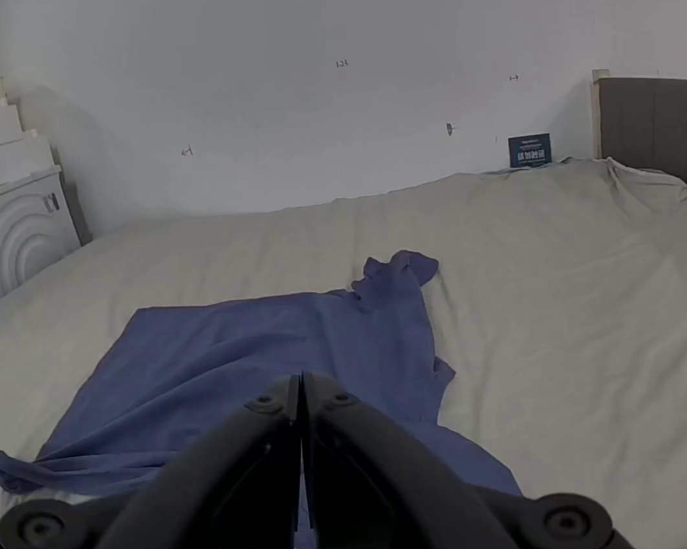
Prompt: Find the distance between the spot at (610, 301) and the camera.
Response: 48.2 centimeters.

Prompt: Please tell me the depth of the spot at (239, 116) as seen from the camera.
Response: 121.1 centimeters.

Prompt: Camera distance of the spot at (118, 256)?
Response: 101.7 centimeters.

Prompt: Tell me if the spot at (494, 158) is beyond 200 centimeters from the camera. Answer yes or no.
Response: No.

